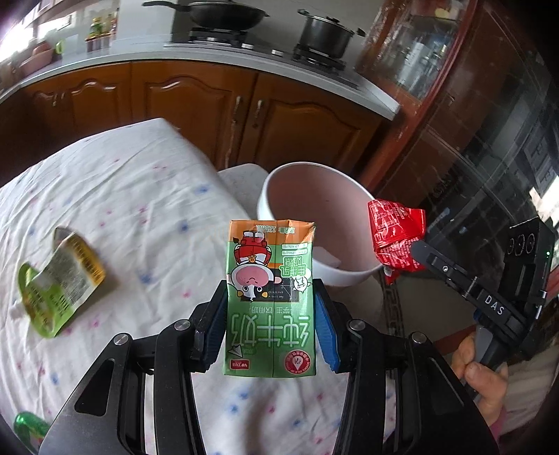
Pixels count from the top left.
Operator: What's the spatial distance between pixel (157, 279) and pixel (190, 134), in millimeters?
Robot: Approximately 695 mm.
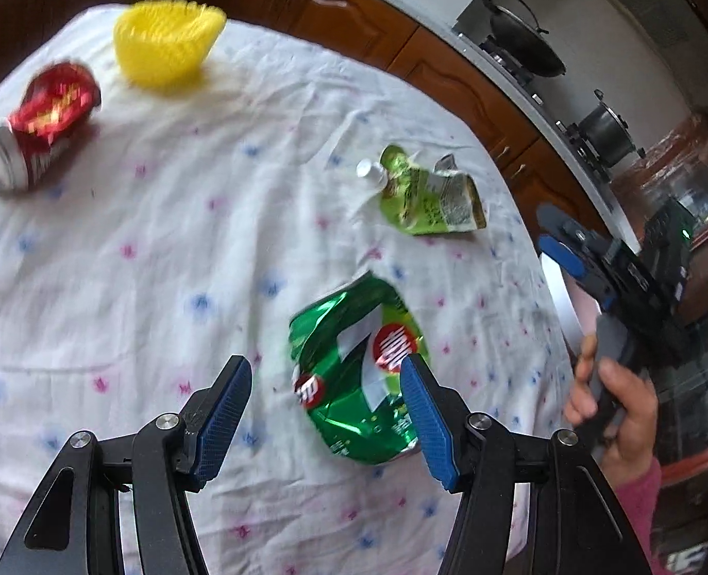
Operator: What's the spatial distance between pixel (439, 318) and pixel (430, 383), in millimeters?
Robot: Approximately 145 mm.
